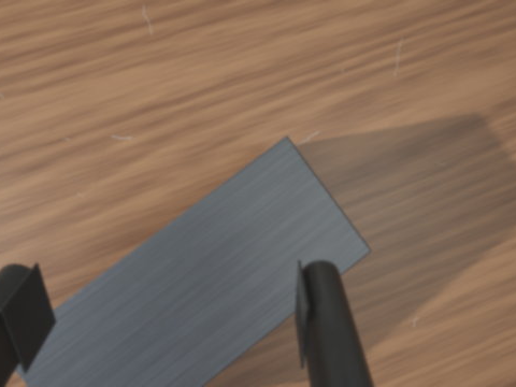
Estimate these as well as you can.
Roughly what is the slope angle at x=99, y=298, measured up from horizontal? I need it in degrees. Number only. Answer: 0
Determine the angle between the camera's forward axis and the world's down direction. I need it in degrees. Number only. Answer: 6
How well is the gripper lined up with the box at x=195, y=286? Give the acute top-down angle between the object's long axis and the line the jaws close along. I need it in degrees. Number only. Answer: 37
